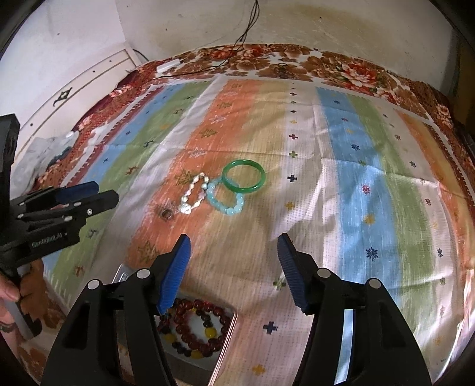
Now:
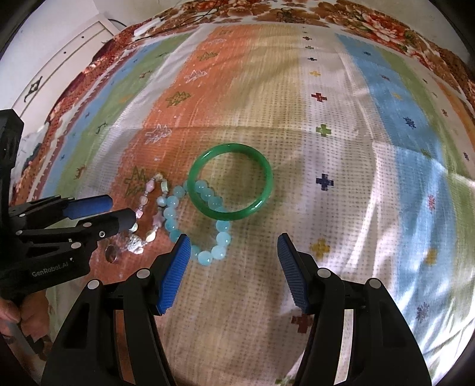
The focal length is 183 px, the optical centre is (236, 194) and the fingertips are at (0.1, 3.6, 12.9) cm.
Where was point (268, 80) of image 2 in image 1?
[264, 126]
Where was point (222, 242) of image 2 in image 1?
[239, 204]
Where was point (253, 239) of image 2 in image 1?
[256, 202]
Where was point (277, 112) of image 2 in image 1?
[268, 145]
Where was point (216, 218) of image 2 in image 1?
[237, 192]
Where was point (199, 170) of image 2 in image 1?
[226, 172]
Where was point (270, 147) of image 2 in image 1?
[264, 162]
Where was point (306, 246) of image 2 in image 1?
[282, 204]
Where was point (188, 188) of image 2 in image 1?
[221, 179]
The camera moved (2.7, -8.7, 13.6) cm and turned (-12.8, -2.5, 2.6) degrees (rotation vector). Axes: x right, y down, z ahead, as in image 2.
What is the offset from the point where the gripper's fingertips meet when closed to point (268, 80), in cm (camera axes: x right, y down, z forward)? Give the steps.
Same point in image 1: (264, 126)
Lens distortion: too large to triangulate
Depth by eye ~ 20.8 cm
Right of the camera ~ 4.2 cm
Down from the camera ~ -15.2 cm
From the fingertips = (right, down, depth) - fingertips = (4.2, -15.2, 20.8) - (0.1, 3.6, 12.9) = (4.1, -18.8, 7.9) cm
Between the fingers? no
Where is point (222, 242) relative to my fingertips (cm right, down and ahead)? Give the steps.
Same point in image 1: (239, 204)
Lens distortion: small
Without the rotation = (239, 204) rotated by (12.8, 2.5, -2.6) degrees = (247, 162)
Parallax in y = 162 - 242 = -80 px
Pixels from centre = 162 - 194 = -32 px
Depth = (focal length * move down - pixels from centre * move ahead) / parallax = (183 * (-8.7) - (-32) * 13.6) / (-80) = (-1592.1 - (-435.2)) / (-80) = -1156.9 / (-80) = 14.5 cm
Right of the camera = (x - centre x) * depth / focal length = (222 - 236) * 14.5 / 183 = -1.1 cm
Down from the camera = (y - centre y) * depth / focal length = (242 - 194) * 14.5 / 183 = 3.8 cm
From the fingertips = (right, down, depth) - fingertips = (-1.1, 3.8, 14.5) - (0.1, 3.6, 12.9) = (-1.2, 0.2, 1.6) cm
Between the fingers? maybe
